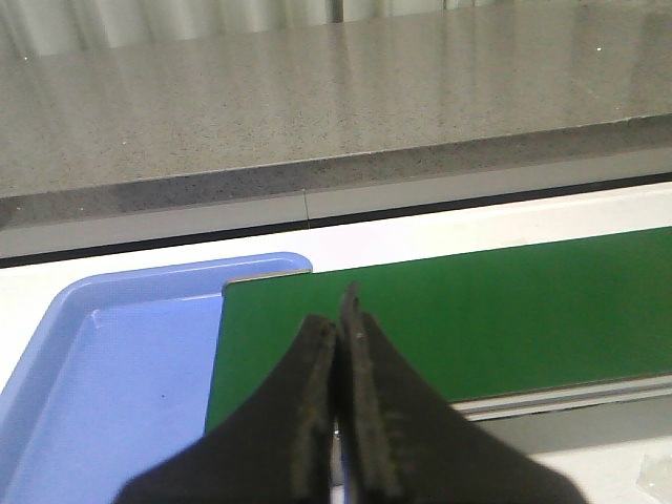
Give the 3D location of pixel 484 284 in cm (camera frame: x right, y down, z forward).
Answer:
(12.1, 4.6, 42.3)

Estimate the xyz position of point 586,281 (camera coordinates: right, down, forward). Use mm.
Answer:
(199, 42, 413)

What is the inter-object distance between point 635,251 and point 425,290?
180mm

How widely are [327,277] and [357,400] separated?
370 mm

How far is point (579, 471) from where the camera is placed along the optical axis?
0.36 metres

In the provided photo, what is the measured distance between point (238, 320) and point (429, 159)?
11.99 inches

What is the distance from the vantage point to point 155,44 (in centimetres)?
110.7

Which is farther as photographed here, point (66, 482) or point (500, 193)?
point (500, 193)

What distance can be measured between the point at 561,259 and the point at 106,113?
655 mm

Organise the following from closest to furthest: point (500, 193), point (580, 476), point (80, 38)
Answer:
point (580, 476)
point (500, 193)
point (80, 38)

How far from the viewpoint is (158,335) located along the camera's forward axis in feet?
1.65

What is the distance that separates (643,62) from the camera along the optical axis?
28.32 inches

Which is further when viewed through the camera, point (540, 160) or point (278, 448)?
point (540, 160)

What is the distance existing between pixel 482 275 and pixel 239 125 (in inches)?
15.81

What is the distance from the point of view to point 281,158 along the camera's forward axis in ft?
1.96

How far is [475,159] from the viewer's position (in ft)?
1.98

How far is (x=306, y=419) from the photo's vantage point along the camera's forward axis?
0.248 ft

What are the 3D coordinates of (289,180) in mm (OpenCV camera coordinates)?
(-56, -57, 600)

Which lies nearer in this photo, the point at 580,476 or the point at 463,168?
the point at 580,476

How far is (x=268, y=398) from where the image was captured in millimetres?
81

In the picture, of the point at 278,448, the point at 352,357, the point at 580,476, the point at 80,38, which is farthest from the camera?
the point at 80,38

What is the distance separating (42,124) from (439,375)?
0.69m

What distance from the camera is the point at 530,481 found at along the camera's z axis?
6.1 centimetres
